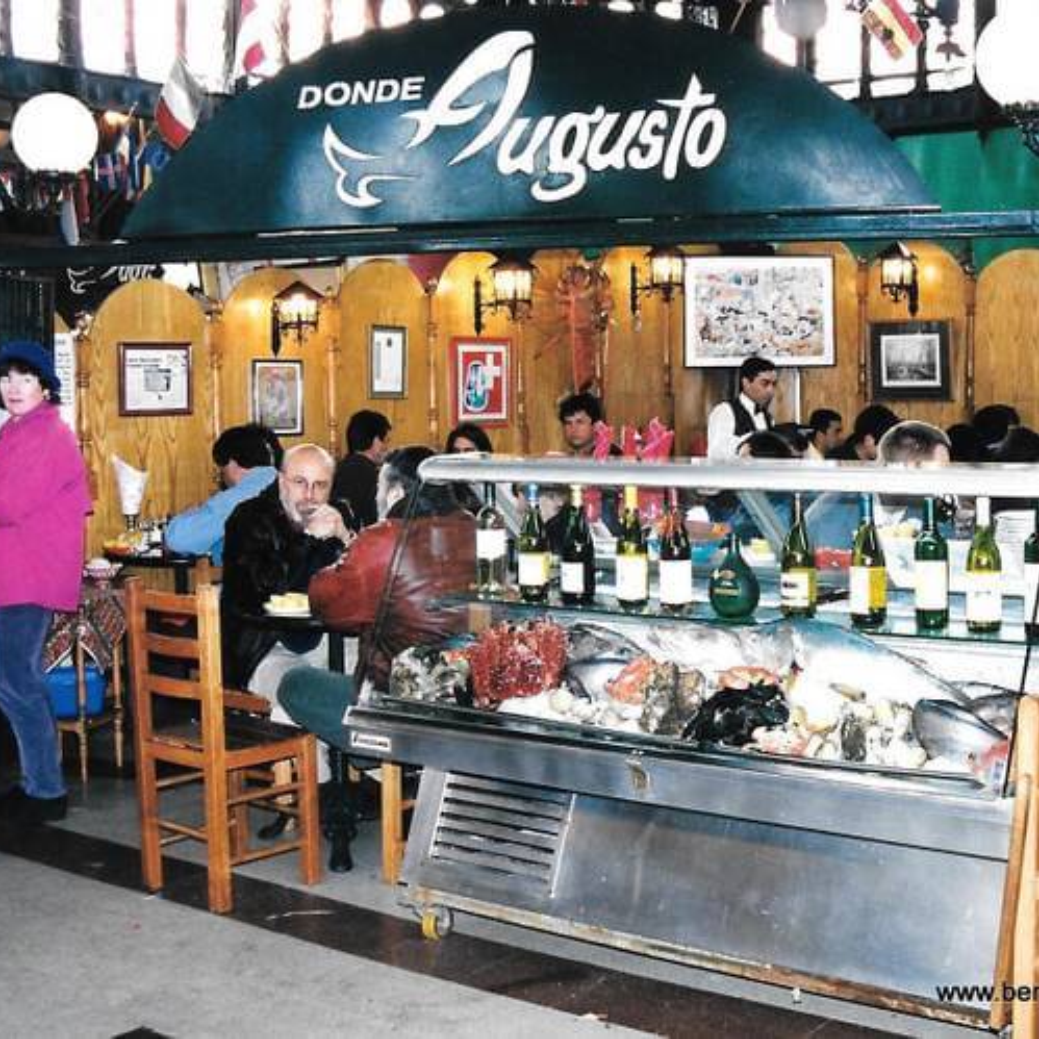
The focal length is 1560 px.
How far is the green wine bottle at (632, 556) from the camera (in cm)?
465.6
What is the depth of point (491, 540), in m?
5.043
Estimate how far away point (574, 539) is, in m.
4.867
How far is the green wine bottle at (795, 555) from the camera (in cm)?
446.5
